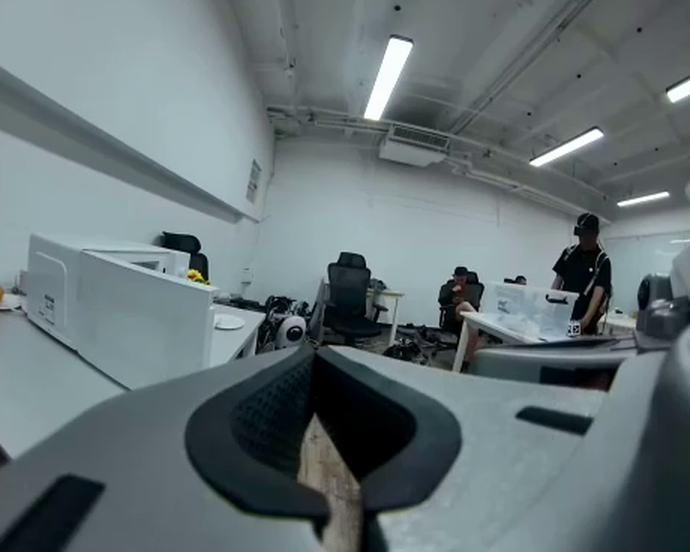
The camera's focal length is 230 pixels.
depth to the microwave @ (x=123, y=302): 0.30 m.
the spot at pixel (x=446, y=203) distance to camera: 3.75 m.
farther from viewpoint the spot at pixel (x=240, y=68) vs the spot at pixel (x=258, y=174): The spot at pixel (x=258, y=174).
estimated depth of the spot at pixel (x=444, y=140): 2.92 m.
